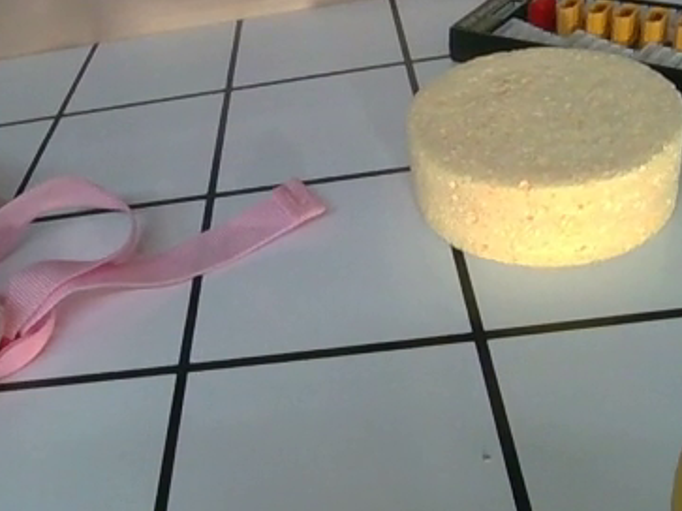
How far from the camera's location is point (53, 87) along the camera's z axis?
1.447 feet

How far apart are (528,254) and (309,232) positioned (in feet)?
0.28

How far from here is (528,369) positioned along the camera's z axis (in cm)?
23.6

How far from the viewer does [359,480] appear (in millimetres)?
214

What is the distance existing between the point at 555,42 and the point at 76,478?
284 mm

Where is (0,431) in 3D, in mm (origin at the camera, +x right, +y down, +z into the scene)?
(-113, 58, 243)

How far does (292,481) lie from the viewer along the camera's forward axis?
21.6cm

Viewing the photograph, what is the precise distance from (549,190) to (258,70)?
221 millimetres

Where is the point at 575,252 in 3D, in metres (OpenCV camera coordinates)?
(0.081, -0.001, 0.262)

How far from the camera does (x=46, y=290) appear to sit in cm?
26.9

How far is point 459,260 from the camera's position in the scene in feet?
0.91

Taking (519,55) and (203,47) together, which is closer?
(519,55)

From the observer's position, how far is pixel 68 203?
315mm

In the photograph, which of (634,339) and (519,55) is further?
(519,55)

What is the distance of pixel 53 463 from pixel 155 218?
123 mm

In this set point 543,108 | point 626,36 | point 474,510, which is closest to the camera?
point 474,510

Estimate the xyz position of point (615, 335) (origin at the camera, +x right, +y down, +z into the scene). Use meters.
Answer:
(0.086, 0.025, 0.242)

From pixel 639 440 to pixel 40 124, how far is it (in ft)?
1.11

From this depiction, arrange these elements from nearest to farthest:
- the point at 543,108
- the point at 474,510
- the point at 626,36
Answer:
1. the point at 474,510
2. the point at 543,108
3. the point at 626,36

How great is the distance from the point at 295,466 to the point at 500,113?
15.2cm

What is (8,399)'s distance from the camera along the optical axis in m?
0.25

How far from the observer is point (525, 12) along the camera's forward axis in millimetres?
395

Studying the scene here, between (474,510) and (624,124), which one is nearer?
(474,510)
